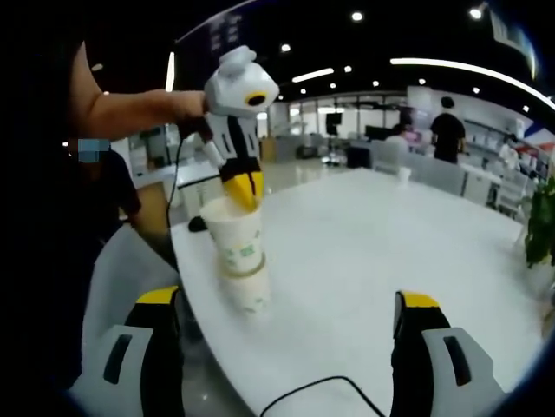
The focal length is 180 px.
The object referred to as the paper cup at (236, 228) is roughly 4.1 inches long.
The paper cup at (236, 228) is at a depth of 7.5 inches.
